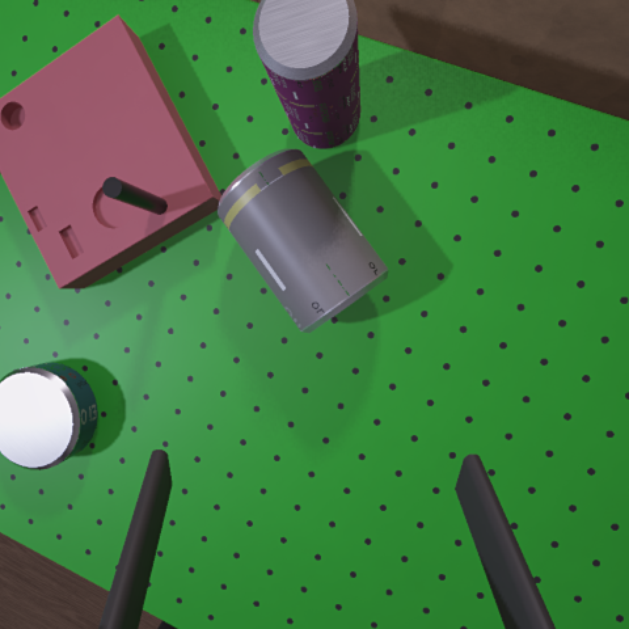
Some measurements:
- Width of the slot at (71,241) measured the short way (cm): 1
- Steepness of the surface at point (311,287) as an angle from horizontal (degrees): 16
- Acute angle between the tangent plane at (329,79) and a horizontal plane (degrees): 89
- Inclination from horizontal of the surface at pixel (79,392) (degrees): 89
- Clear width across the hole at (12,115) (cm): 2
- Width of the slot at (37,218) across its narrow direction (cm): 1
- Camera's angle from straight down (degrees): 7
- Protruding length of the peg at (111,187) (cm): 7
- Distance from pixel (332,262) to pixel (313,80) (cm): 11
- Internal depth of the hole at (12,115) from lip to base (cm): 1
